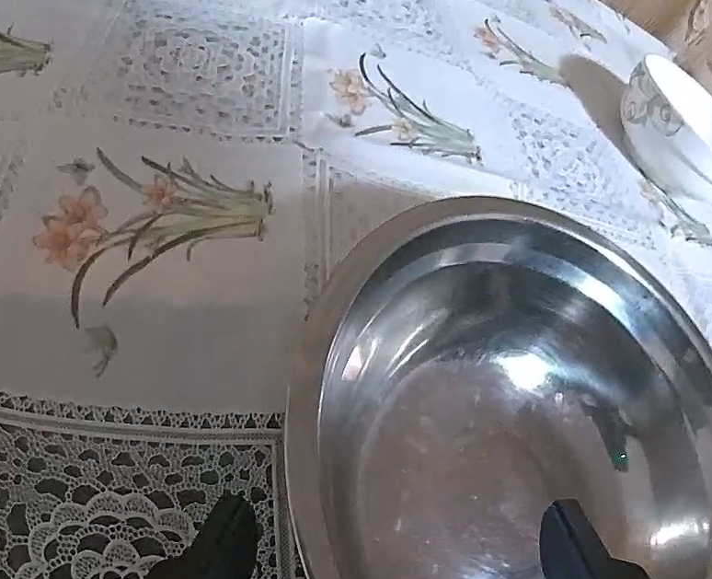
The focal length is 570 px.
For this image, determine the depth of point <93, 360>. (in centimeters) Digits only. 14.4
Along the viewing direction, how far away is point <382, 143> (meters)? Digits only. 0.238
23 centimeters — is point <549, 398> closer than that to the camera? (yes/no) Yes.
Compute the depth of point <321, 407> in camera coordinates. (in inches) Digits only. 4.4
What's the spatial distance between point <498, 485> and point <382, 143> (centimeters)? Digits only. 14.7
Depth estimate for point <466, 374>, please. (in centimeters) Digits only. 18.0
